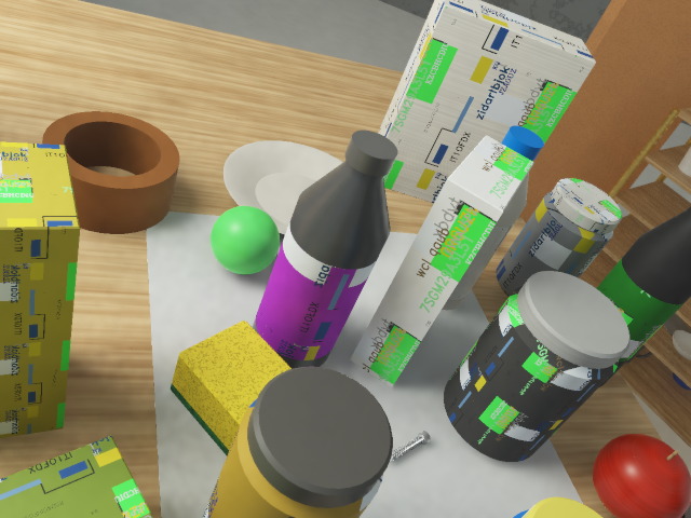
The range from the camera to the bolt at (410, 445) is 0.45 m.
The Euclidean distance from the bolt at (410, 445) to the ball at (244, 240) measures 0.20 m.
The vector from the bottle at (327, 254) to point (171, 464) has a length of 0.16 m.
